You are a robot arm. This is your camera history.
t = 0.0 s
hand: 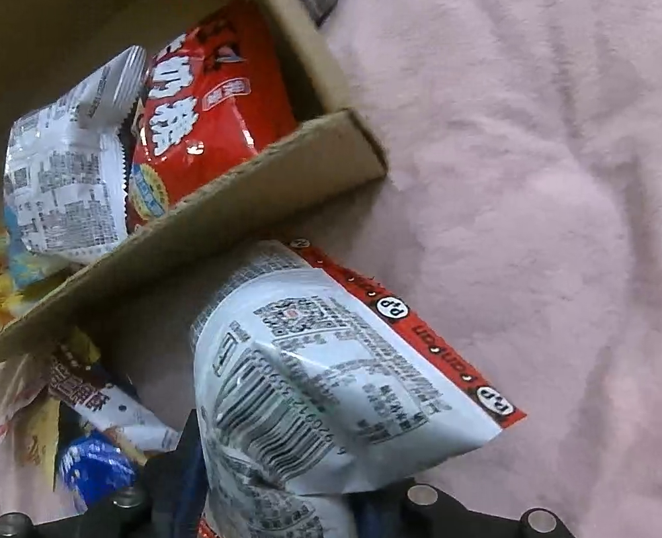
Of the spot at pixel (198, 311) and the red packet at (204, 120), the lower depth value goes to the red packet at (204, 120).
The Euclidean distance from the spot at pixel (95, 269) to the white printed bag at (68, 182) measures 0.077 m.
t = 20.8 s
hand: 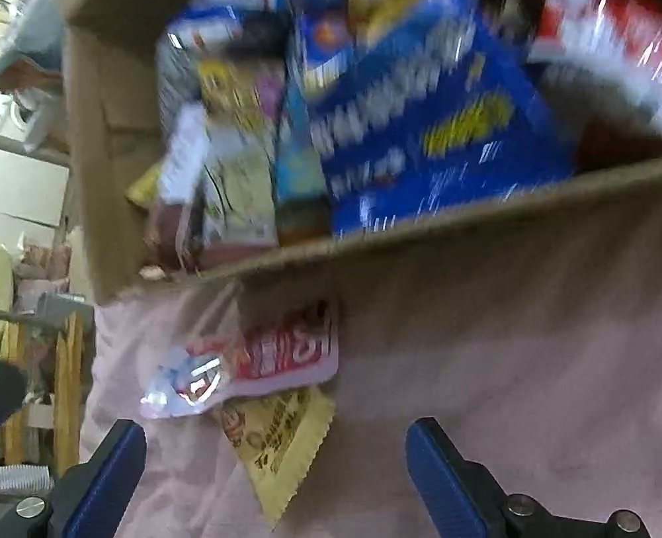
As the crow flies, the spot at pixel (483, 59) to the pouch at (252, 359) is 0.148 m.
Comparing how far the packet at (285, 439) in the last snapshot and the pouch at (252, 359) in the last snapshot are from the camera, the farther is the pouch.
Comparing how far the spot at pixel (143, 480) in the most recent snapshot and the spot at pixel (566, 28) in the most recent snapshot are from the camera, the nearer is the spot at pixel (566, 28) in the most recent snapshot.
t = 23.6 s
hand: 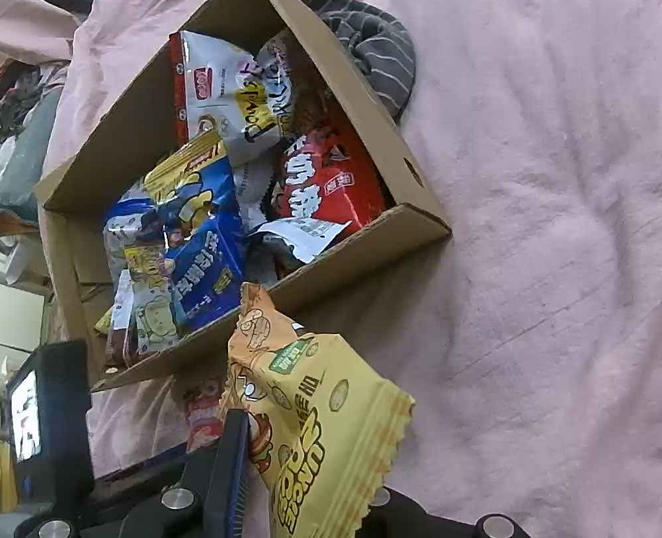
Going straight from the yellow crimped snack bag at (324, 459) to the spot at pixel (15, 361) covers 2.664 m.
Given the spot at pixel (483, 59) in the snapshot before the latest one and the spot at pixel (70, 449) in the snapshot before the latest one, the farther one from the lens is the spot at pixel (70, 449) in the snapshot before the latest one.
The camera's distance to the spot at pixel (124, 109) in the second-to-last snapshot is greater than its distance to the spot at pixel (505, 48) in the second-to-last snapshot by 0.126 m.
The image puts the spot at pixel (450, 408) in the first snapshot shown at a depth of 0.070 m.
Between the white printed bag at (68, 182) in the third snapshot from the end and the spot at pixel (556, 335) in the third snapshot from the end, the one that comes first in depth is the spot at pixel (556, 335) in the third snapshot from the end.
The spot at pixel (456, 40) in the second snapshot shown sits 0.080 m from the camera.
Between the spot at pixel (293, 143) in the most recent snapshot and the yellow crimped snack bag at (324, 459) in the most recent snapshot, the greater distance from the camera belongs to the spot at pixel (293, 143) in the most recent snapshot.
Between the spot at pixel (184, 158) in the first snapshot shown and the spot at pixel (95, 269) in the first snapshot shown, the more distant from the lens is the spot at pixel (184, 158) in the first snapshot shown.
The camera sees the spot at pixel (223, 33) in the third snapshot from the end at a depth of 0.139 m.
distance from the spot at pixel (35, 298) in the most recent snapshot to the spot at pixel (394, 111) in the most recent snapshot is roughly 2.945 m
